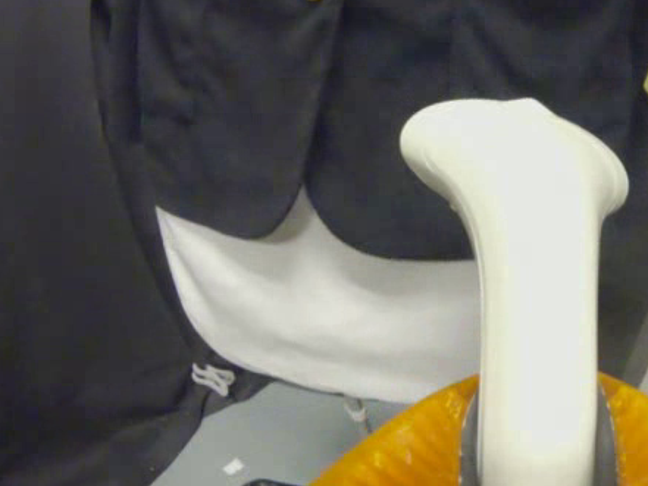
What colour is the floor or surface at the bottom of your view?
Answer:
Grey
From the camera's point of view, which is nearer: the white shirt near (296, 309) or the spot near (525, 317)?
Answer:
the spot near (525, 317)
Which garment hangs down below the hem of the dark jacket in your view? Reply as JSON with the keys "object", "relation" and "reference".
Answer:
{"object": "white garment", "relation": "under", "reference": "dark jacket"}
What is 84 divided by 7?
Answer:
84 divided by 7 is 12.
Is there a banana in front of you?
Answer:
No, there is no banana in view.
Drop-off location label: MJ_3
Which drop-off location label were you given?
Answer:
MJ_3
